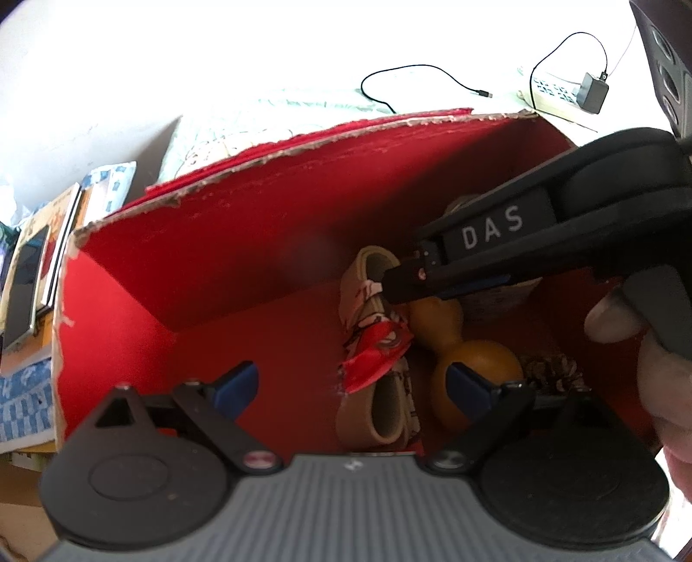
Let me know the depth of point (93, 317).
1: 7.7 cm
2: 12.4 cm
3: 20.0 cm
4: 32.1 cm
2
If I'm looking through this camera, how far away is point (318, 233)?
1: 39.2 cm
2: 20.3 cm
2
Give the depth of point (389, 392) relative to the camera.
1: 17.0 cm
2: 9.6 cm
1
